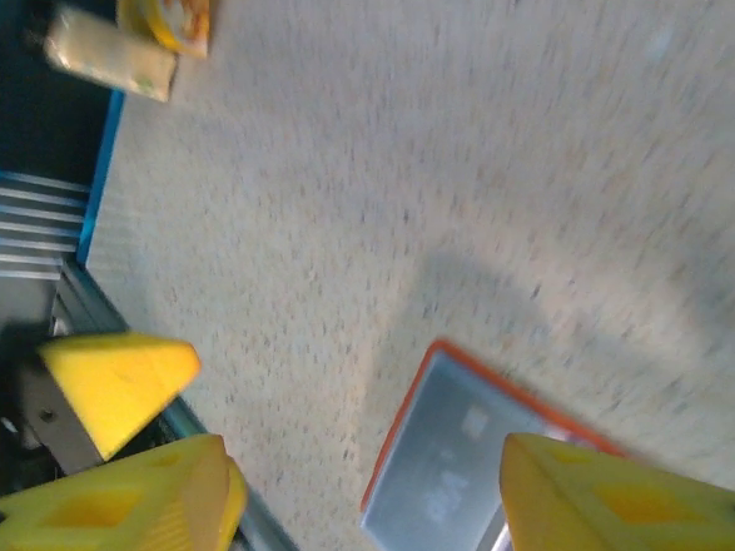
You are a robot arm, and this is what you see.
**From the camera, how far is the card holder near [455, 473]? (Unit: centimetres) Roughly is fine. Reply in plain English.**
The depth of the card holder near [455, 473] is 20cm.

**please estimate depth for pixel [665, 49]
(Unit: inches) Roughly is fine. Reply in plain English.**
The camera sees pixel [665, 49] at a depth of 7in.

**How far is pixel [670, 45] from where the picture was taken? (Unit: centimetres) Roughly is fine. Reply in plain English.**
The estimated depth of pixel [670, 45] from the camera is 17cm.

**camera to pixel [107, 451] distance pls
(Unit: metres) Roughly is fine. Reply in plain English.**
The distance from the camera to pixel [107, 451] is 0.21m.

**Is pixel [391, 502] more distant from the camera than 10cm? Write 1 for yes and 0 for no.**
1

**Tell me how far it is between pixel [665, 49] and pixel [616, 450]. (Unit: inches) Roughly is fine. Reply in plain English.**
The actual distance between pixel [665, 49] and pixel [616, 450] is close to 5in.

